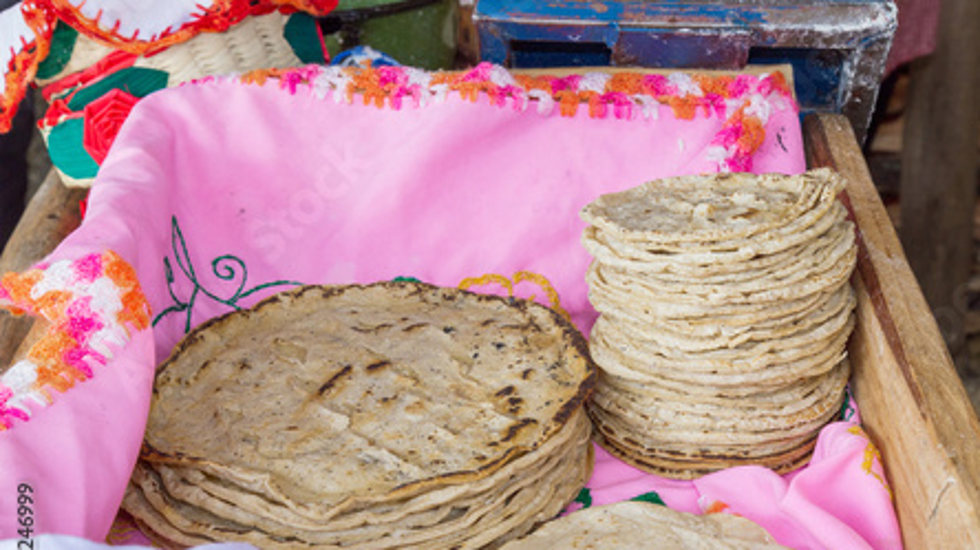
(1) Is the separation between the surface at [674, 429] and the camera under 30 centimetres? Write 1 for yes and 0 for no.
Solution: 0
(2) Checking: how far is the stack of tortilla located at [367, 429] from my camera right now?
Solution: 74.1 centimetres
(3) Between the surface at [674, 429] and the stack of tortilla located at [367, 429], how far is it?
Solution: 15.6 centimetres
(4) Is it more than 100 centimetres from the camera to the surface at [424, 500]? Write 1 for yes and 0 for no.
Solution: 0
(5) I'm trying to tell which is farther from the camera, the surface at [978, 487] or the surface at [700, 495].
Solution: the surface at [700, 495]
